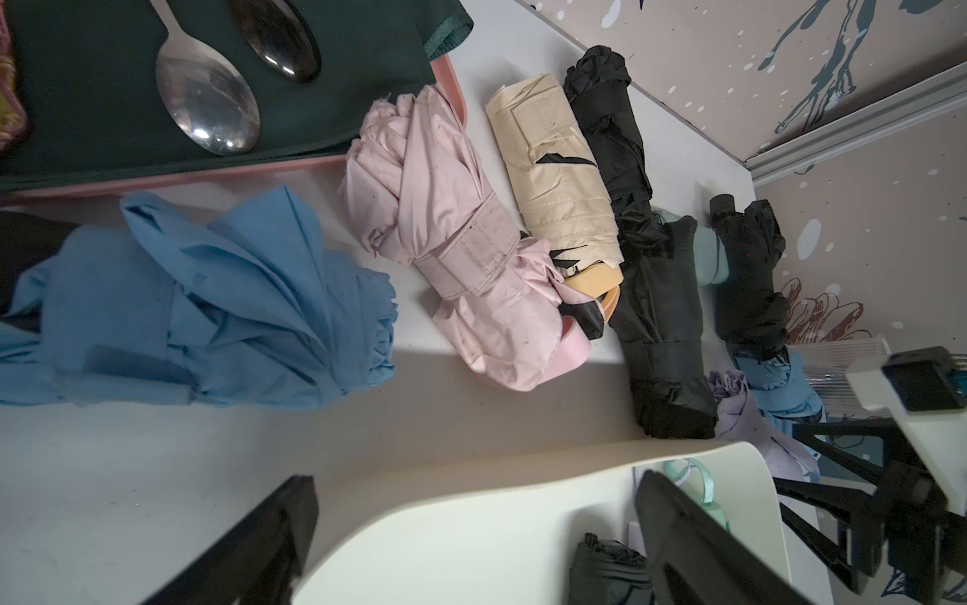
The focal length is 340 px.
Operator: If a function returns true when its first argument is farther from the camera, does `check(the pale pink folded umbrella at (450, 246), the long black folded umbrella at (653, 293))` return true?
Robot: No
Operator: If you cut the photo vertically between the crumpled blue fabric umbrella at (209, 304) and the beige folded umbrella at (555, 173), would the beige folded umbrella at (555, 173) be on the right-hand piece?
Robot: Yes
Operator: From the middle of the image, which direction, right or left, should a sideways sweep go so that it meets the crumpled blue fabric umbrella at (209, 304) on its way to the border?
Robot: Left
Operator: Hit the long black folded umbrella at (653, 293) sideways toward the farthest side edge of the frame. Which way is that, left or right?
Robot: Left
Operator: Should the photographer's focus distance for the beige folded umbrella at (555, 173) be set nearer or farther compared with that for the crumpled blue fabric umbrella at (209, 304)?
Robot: Farther
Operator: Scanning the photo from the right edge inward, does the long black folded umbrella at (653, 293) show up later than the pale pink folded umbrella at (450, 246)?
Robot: No
